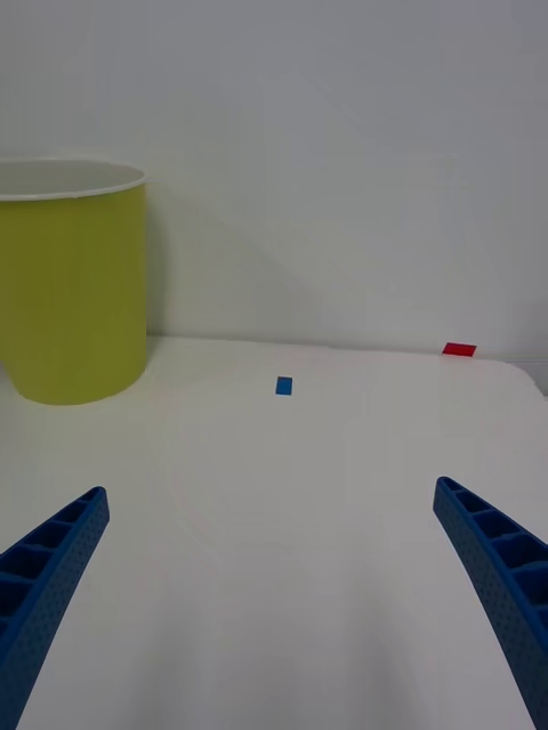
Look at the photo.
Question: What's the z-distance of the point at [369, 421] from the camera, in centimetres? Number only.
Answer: 50.7

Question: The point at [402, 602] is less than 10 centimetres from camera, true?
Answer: No.

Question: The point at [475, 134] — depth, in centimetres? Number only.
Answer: 48.8

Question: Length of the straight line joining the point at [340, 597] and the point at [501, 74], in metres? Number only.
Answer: 0.525

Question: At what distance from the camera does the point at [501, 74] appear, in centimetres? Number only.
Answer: 45.8

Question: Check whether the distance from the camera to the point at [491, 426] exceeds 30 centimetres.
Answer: Yes.

